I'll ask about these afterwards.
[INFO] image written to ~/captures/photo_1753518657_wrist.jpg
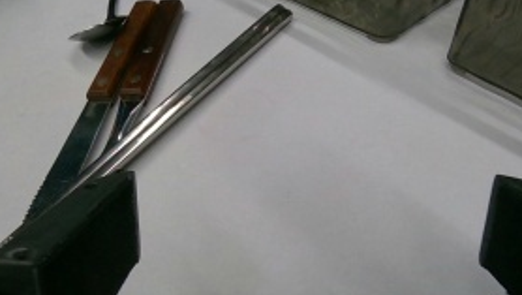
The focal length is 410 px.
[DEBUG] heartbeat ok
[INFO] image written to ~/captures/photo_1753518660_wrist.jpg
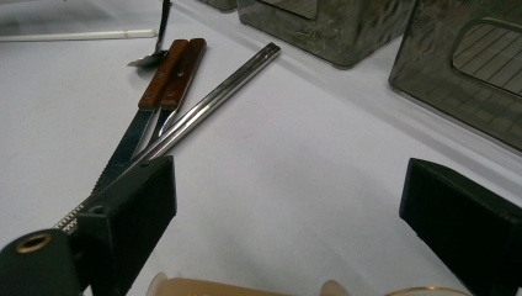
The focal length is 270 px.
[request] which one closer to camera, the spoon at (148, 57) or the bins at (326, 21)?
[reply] the bins
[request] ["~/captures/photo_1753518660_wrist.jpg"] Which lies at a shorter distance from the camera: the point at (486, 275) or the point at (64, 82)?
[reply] the point at (486, 275)
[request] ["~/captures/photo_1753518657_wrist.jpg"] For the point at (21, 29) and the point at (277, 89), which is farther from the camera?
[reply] the point at (21, 29)
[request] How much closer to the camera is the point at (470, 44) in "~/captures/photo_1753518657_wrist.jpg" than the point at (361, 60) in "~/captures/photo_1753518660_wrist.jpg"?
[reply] 3.0 centimetres
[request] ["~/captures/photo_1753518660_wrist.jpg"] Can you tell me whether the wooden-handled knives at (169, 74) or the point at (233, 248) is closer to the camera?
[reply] the point at (233, 248)
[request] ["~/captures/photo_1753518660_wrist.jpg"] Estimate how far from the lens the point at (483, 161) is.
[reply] 15.5 centimetres
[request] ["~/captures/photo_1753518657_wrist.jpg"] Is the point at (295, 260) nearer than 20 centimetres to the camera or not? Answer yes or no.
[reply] yes
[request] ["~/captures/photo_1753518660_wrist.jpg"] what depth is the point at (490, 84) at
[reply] 15.0 centimetres
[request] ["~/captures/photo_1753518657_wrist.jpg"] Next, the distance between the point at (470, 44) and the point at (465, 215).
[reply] 9.2 centimetres
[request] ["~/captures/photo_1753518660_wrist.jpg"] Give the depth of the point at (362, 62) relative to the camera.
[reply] 22.9 centimetres
